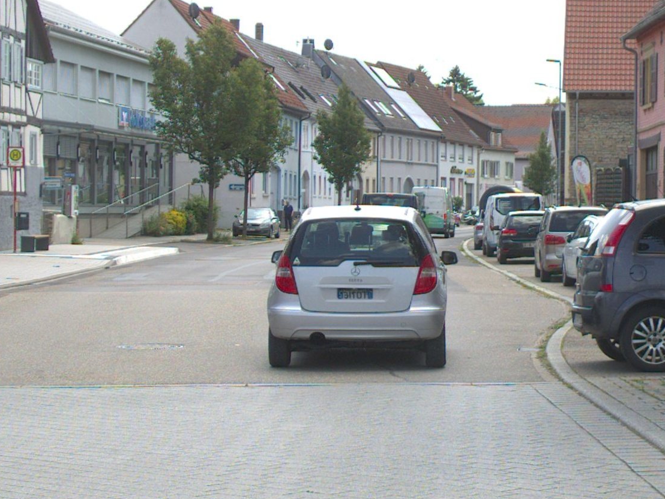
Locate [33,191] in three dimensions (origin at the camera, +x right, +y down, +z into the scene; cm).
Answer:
(-861, -167, 5930)

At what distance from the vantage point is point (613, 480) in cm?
1201

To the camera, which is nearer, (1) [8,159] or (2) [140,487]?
(2) [140,487]

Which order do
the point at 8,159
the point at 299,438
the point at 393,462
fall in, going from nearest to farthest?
the point at 393,462 < the point at 299,438 < the point at 8,159

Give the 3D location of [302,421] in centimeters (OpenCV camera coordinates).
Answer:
(-22, 128, 1542)

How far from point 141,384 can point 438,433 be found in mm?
4830

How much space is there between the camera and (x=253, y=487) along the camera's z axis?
38.5ft

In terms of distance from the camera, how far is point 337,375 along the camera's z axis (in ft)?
63.5

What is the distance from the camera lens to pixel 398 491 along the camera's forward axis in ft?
37.3

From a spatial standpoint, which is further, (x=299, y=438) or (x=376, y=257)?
(x=376, y=257)

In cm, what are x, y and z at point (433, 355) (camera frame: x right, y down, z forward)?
(96, 101, 1975)

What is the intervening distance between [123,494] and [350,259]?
27.1ft

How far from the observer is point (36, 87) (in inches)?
2450

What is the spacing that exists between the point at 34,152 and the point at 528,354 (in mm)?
38939

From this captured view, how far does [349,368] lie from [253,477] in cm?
817

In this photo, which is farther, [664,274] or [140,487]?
[664,274]

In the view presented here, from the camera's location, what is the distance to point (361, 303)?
63.8ft

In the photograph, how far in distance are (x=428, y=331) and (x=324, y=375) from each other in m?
1.07

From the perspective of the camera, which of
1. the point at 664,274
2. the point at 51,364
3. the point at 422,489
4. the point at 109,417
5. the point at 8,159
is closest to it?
the point at 422,489

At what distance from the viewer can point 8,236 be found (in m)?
57.0

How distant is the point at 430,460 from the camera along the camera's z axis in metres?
12.8

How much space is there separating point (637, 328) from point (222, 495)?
858cm

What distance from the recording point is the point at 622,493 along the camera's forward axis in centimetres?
1135
